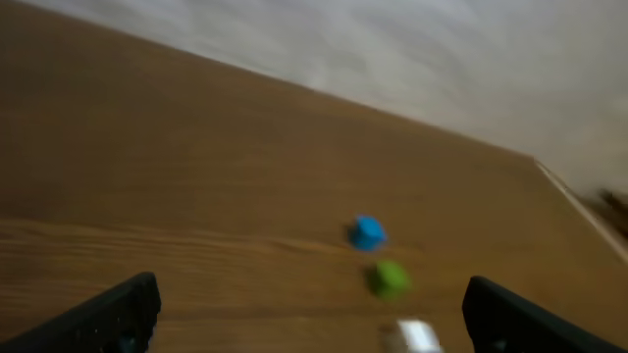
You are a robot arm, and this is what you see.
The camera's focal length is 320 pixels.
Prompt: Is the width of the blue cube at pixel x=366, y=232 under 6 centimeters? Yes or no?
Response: yes

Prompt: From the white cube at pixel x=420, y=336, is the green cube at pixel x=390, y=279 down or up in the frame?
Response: up

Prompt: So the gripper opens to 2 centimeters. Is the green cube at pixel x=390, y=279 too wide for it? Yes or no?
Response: yes

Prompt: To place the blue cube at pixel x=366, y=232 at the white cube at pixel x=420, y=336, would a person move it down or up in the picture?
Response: down

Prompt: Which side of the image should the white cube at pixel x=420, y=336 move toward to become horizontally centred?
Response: left

